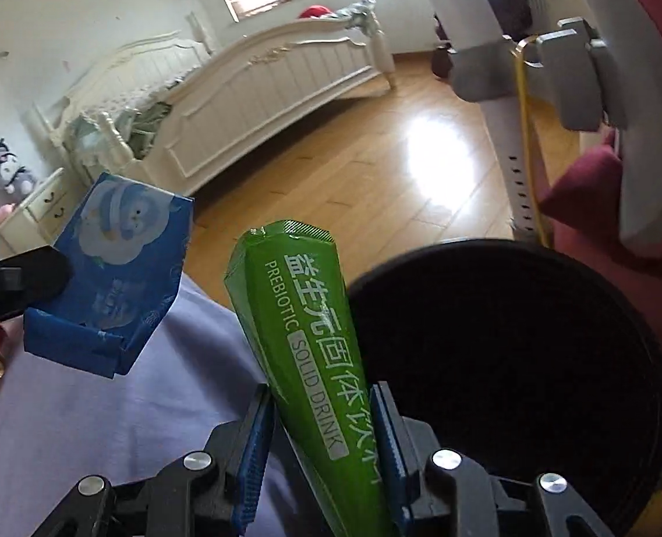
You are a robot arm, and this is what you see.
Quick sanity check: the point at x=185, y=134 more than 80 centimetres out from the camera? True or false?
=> True.
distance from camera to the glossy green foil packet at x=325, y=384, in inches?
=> 3.7
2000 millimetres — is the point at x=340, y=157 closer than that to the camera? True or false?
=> True.
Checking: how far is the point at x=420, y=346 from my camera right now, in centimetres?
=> 29.2
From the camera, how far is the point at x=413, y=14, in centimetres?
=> 250.8
